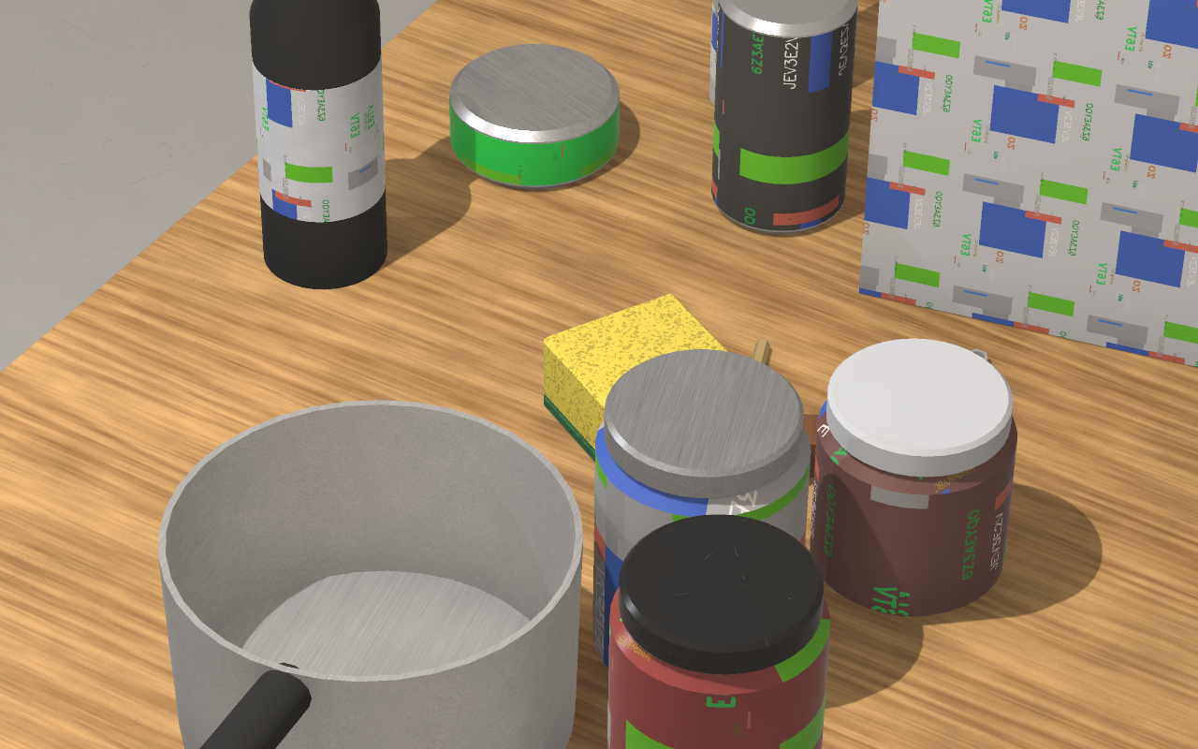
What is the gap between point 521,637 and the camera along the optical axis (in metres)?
1.402

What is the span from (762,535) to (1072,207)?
0.356m

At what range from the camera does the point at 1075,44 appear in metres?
1.603

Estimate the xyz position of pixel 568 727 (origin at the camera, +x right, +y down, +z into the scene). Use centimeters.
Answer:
(-1.3, 14.5, 148.5)

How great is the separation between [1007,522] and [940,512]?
0.056m

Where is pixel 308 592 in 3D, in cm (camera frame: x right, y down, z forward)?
(-12.5, 9.4, 155.4)

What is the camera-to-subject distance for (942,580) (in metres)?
1.533

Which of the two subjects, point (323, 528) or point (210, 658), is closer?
point (210, 658)

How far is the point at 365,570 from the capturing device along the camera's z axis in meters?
1.565

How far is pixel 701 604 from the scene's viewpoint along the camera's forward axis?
1.337 meters

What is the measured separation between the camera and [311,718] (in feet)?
4.584

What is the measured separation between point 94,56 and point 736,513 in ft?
5.926

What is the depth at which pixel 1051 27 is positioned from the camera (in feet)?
5.257

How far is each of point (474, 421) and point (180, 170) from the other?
1.551 meters

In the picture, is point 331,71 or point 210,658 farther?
point 331,71

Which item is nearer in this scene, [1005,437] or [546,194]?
[1005,437]

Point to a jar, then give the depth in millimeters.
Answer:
(913,477), 1502 millimeters

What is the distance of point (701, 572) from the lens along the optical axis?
135.1 cm
